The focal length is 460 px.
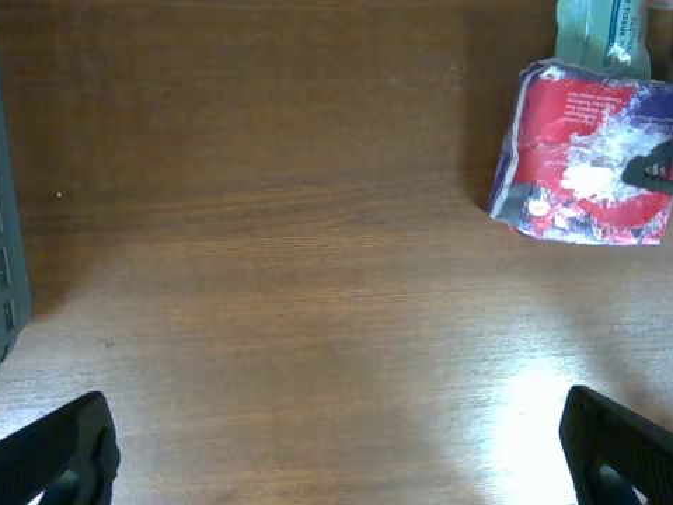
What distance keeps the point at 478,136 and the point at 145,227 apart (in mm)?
285

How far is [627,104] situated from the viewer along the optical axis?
0.32 metres

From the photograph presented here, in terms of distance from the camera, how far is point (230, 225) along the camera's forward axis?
375 millimetres

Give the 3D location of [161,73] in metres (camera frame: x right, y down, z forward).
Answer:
(-0.134, -0.137, 0.350)

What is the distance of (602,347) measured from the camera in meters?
0.42

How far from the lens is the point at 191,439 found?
0.41 meters

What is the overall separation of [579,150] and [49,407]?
474 millimetres

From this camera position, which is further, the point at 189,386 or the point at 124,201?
the point at 189,386

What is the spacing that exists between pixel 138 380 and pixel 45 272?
0.382 ft

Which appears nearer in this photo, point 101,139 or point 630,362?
point 101,139

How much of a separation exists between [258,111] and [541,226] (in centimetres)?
23.5

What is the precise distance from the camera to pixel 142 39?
0.34m

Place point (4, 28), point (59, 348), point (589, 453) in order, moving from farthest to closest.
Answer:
point (59, 348) → point (4, 28) → point (589, 453)

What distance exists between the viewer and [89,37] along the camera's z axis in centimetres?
34.1

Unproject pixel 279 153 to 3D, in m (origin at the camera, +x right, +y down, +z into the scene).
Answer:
(-0.046, -0.080, 0.368)

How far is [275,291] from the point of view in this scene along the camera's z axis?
0.39 meters

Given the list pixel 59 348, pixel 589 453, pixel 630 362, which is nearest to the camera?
pixel 589 453

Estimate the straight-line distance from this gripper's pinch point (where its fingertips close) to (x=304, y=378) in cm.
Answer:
32.0

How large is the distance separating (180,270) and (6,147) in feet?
0.52

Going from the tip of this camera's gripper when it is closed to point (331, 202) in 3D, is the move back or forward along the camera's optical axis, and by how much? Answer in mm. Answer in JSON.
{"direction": "forward", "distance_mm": 283}

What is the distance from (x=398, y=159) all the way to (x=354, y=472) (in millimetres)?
289

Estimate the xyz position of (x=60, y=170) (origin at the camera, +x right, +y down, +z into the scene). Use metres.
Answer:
(-0.216, -0.064, 0.356)

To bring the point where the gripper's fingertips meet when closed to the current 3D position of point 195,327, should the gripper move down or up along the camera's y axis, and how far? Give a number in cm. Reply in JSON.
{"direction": "down", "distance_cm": 3.0}

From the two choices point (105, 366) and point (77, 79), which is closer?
point (77, 79)

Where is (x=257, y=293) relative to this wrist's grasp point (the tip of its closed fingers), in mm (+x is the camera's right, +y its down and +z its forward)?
(-67, 1, 292)

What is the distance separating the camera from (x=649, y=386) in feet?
1.43

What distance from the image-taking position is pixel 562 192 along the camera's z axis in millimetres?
332
